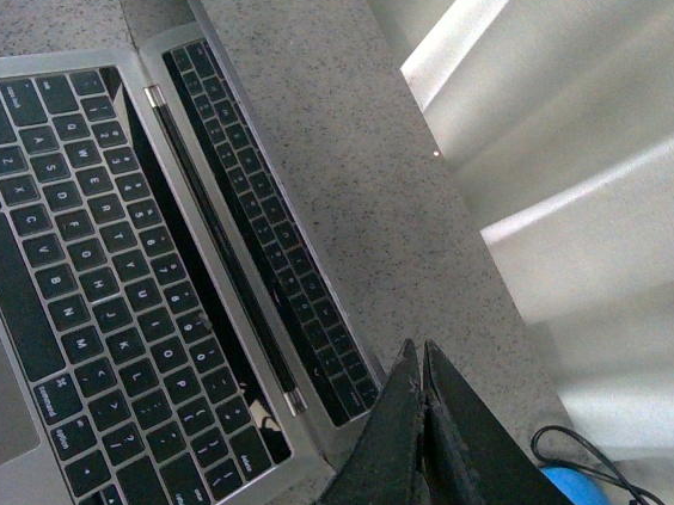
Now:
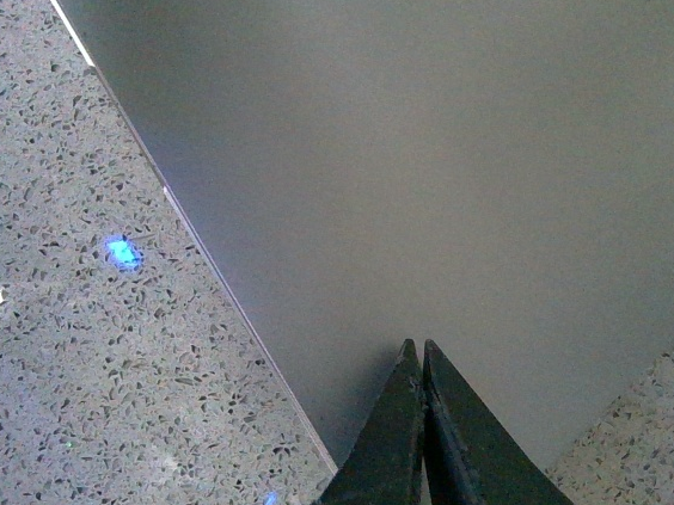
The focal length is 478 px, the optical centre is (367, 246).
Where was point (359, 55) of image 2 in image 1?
out of view
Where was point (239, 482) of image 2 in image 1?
out of view
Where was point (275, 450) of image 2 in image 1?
out of view
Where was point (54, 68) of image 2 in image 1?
out of view
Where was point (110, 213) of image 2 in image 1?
out of view
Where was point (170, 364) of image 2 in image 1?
out of view
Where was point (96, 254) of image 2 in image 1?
out of view
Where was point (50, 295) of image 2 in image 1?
out of view
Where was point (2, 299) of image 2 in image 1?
out of view
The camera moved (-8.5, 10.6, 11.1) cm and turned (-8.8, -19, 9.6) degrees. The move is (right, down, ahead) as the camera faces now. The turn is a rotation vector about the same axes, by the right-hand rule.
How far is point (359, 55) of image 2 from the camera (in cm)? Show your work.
In image 1: out of view, so can't triangulate
Depth ≈ 12.6 cm
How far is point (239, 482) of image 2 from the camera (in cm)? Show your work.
In image 1: out of view, so can't triangulate
Depth ≈ 14.6 cm
